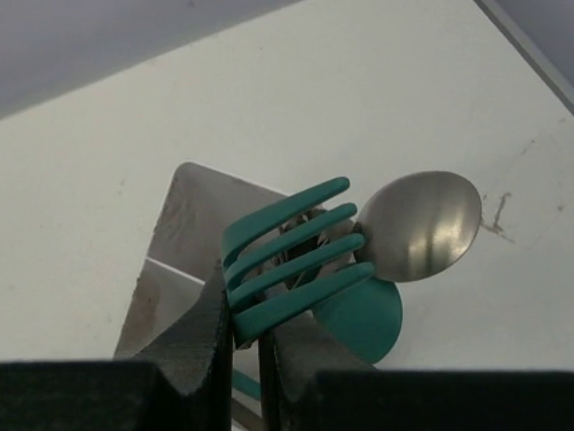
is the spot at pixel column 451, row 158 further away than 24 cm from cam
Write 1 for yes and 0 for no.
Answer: 1
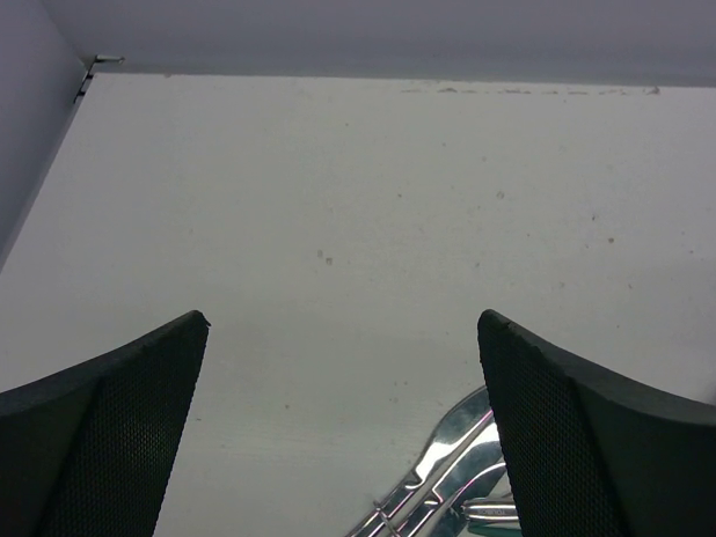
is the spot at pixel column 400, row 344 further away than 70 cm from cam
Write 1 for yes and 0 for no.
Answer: 0
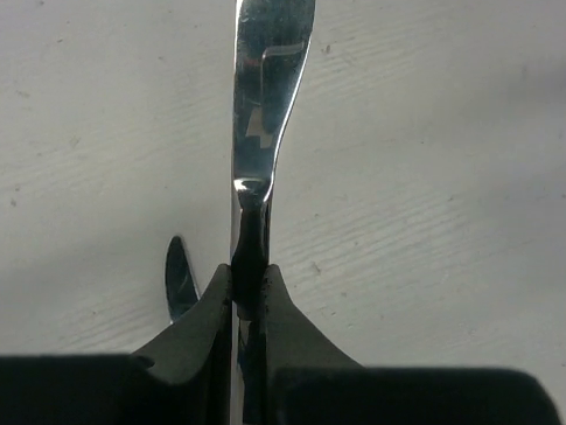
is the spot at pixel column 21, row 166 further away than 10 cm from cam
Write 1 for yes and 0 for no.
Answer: 1
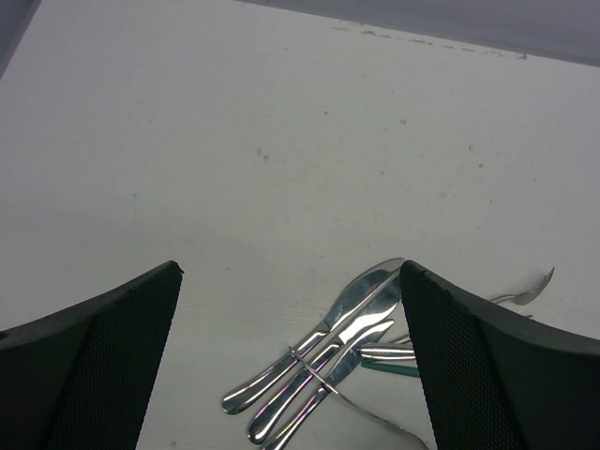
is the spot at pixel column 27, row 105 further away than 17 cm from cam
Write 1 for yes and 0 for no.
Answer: 1
